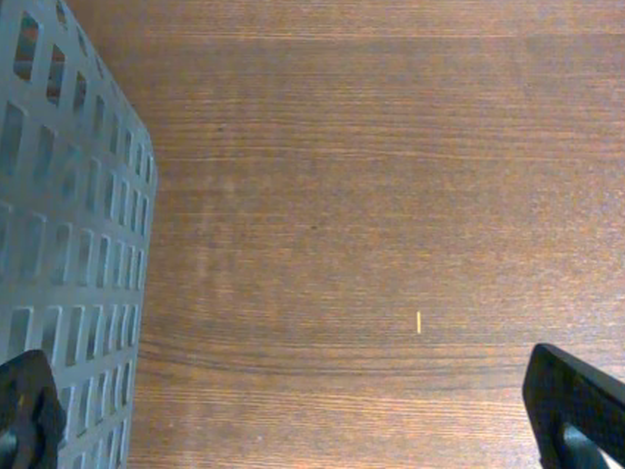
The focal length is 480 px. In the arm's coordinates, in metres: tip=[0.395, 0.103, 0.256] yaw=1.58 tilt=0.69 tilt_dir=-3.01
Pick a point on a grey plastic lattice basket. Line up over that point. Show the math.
Grey plastic lattice basket: pixel (15, 268)
Where the gripper would land: (328, 333)
Offset right in the image ≈ -0.108 m
Offset up in the image ≈ 0.028 m
Image right, in the arm's axes = (cos(yaw), sin(yaw)) = (cos(1.58), sin(1.58)) = (-0.009, 1.000)
Image up, in the arm's axes = (-sin(yaw), cos(yaw)) = (-1.000, -0.009)
Move = offset right · image right + offset up · image up = -0.108 · (-0.009, 1.000) + 0.028 · (-1.000, -0.009) = (-0.027, -0.108) m
New position = tip + move = (0.395, 0.103) + (-0.027, -0.108) = (0.368, -0.005) m
Length of the move = √((-0.027)² + (-0.108)²) = 0.111 m
Lined up to begin with (within 0.02 m)? 0.111 ≥ 0.02, so no
